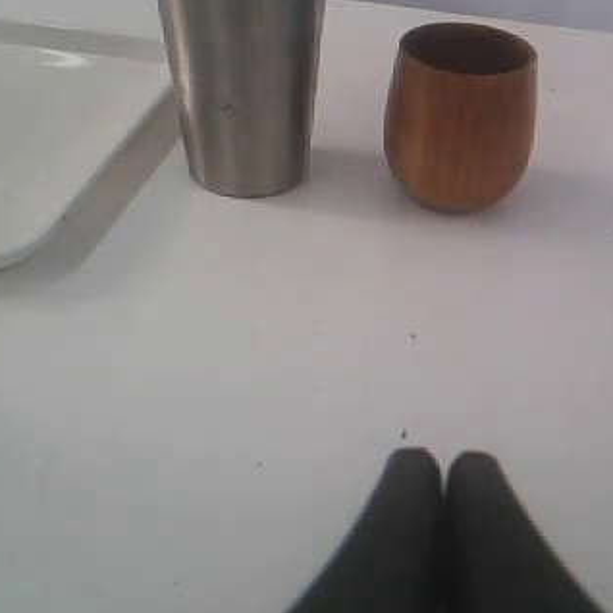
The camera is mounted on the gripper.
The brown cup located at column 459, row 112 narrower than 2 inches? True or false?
False
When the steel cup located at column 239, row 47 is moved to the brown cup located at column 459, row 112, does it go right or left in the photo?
Right
